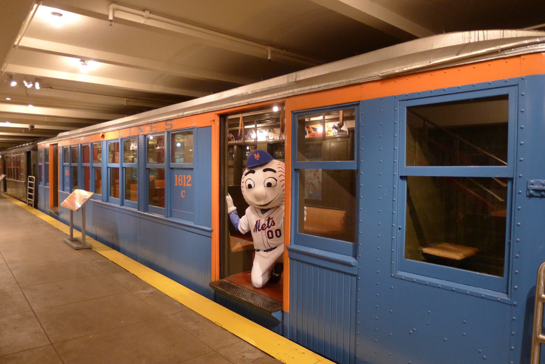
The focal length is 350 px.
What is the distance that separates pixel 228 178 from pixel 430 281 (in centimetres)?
528

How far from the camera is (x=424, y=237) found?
8.92ft

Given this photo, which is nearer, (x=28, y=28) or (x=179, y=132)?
(x=28, y=28)

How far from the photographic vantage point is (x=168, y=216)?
523 centimetres

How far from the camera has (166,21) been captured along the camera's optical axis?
3.51m

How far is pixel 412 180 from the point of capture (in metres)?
2.62

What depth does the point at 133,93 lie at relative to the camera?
696cm

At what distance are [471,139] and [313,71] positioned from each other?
4.68ft

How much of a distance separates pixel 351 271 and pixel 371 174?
2.62ft

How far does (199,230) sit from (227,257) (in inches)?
19.8

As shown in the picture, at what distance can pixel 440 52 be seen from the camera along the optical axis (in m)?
2.30

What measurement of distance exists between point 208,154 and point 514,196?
129 inches

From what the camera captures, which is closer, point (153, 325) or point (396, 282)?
point (396, 282)

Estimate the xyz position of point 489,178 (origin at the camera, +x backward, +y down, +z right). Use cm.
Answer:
(-271, -3, 168)

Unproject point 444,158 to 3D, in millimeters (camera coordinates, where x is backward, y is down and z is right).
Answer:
(-2848, -194, 1398)

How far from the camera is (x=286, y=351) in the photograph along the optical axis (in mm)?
3125

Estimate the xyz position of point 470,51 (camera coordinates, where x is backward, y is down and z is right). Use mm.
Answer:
(-2156, -805, 1221)

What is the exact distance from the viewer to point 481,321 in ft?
6.97

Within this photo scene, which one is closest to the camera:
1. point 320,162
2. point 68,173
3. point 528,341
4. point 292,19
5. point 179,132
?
point 528,341

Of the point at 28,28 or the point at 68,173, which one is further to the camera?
the point at 68,173

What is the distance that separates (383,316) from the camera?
2.59 meters

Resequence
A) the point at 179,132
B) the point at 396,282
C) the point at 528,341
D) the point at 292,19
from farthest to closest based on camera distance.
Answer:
1. the point at 179,132
2. the point at 292,19
3. the point at 396,282
4. the point at 528,341

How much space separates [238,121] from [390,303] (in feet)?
15.5
